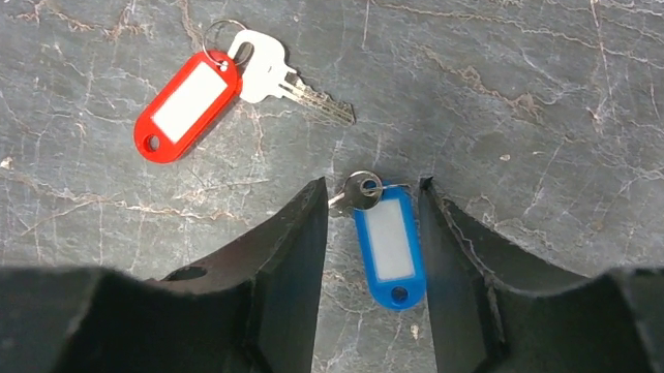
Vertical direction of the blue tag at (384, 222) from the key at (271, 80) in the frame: down
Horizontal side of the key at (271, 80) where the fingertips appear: right
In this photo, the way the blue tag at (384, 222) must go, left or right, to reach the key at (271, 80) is left.
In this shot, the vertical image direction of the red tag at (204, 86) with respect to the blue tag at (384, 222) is up.
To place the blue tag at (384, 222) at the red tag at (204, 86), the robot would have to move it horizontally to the left in the image.
